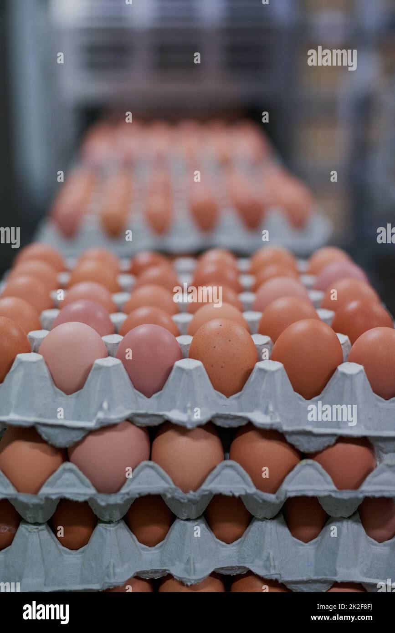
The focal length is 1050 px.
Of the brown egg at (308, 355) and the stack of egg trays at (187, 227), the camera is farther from the stack of egg trays.
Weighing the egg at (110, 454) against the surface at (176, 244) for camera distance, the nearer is the egg at (110, 454).
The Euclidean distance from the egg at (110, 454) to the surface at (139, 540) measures 6 cm.
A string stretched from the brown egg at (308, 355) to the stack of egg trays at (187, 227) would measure 49 cm.
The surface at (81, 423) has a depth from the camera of 59 cm.
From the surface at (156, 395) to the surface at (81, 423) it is 5 cm.
